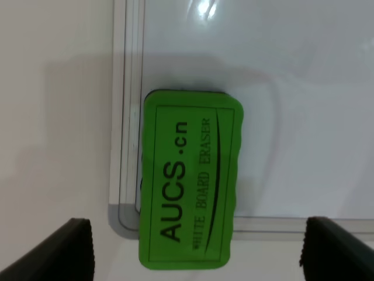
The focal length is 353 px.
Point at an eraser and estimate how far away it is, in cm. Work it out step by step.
Pixel: (187, 181)
Edges: (143, 178), (236, 183)
Span in pixels = sqrt((236 - 143)^2 + (183 - 178)^2) = 93 px
Physical span: about 5.5 cm
Depth = focal length * physical span / span in pixels = 353 * 5.5 / 93 = 20.9 cm
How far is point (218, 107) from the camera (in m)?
0.200
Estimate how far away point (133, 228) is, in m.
0.245
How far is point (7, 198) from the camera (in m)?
0.232
